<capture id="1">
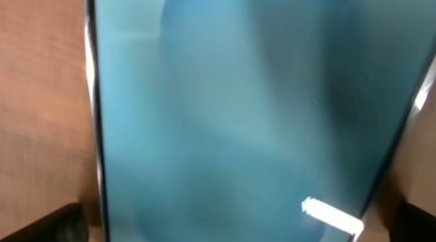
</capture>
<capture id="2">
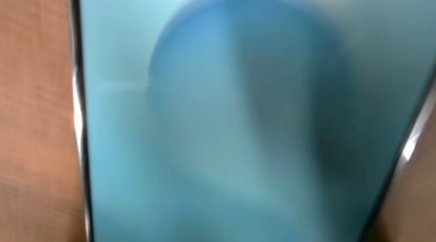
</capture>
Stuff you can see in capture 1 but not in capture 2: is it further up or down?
down

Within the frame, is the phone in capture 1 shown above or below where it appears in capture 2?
above

